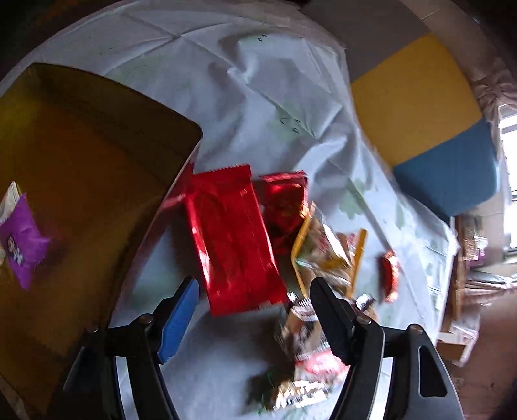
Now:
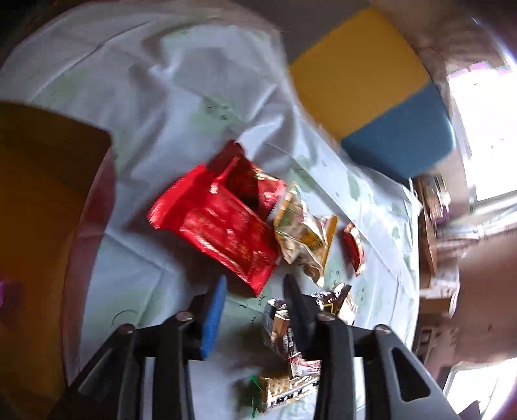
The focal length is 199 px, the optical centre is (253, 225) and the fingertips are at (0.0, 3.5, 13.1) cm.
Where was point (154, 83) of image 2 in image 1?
[233, 84]
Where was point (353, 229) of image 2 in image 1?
[392, 257]
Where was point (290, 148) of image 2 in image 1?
[350, 169]
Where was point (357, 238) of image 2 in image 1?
[394, 266]
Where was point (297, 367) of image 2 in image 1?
[302, 372]
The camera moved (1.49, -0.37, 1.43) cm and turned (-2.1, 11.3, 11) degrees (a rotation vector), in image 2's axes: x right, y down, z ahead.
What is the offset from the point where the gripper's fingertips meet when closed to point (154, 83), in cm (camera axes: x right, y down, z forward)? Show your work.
In image 1: (233, 84)
Lens distortion: too large to triangulate
Depth ≈ 14.1 cm
Right of the camera ≈ -9.8 cm
Down from the camera ≈ -14.2 cm
Offset = (right, down, depth) − fingertips = (-9.8, -14.2, 14.1) − (0.0, 3.5, 13.1) = (-9.8, -17.7, 1.0) cm
Between the fingers? no
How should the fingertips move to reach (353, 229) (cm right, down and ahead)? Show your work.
In image 1: (392, 257)
Lens distortion: too large to triangulate
Depth ≈ 26.5 cm
Right of the camera ≈ 14.5 cm
Down from the camera ≈ 0.5 cm
Offset = (right, down, depth) − fingertips = (14.5, 0.5, 26.5) − (0.0, 3.5, 13.1) = (14.5, -3.0, 13.4) cm
Between the fingers? no
